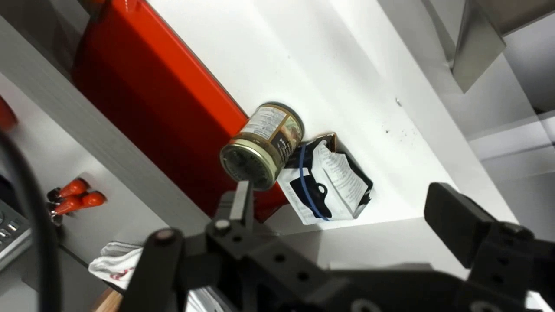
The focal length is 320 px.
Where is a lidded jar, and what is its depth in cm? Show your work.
Pixel: (269, 134)
Opposite edges: (237, 181), (286, 105)
Apparent size = √((286 − 237)² + (181 − 105)²) = 90 px
Actual size ≈ 11.1 cm
Distance = focal length × actual size / apparent size = 320 × 11.1 / 90 = 39.5 cm
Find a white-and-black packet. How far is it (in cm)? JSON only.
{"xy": [327, 186], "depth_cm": 37.7}
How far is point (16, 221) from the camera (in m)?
0.551
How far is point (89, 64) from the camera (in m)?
0.505
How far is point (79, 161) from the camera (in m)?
0.336
